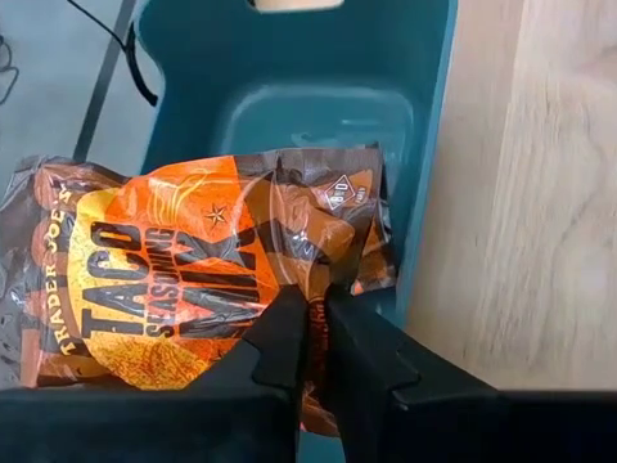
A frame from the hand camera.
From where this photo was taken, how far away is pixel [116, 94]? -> Approximately 150.3 cm
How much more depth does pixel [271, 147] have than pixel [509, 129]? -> Approximately 3.2 cm
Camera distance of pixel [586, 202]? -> Approximately 18.8 cm
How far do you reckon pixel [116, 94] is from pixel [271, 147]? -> Approximately 151.9 cm
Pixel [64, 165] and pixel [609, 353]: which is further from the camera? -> Pixel [609, 353]
